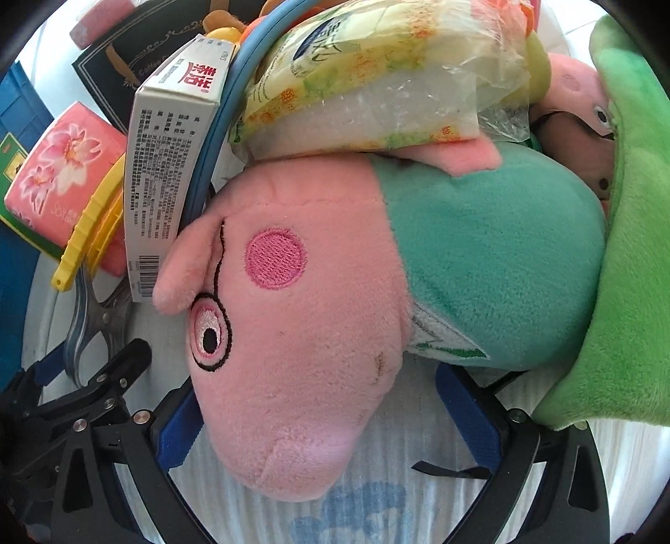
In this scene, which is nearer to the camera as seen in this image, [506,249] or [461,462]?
[506,249]

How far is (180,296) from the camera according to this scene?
0.221 ft

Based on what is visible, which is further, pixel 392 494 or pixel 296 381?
pixel 392 494

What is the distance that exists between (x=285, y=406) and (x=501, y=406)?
0.238 feet

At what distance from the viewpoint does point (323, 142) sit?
0.226 feet

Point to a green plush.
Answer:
(628, 250)

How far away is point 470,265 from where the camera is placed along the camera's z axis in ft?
0.20

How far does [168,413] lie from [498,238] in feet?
0.37

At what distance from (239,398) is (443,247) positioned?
0.07m

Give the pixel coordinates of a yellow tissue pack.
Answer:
(377, 75)

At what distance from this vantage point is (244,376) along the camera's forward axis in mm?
65

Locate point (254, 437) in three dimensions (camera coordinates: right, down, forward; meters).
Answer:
(-0.022, 0.043, 0.062)

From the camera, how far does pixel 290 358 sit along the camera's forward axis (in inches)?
2.51

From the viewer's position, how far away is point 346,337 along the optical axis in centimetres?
6.4

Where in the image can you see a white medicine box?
(167, 159)

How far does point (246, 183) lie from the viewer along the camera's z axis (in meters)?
0.07

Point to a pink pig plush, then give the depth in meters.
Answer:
(302,356), 0.064 meters

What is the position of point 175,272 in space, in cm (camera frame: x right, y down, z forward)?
(-4.6, -0.4, 6.6)

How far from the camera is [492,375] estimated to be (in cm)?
10.7
